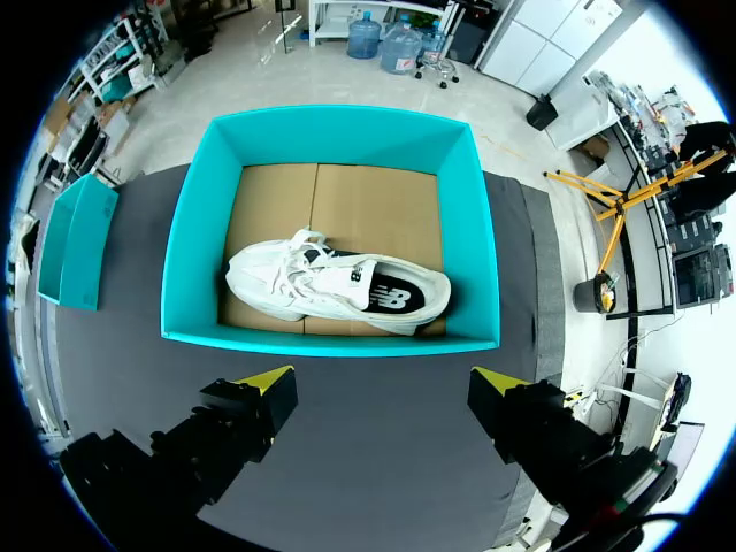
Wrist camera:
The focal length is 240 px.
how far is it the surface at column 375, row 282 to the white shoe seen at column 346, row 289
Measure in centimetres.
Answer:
7.7
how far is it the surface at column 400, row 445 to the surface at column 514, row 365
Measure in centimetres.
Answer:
24.6
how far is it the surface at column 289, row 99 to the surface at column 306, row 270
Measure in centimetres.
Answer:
171.5
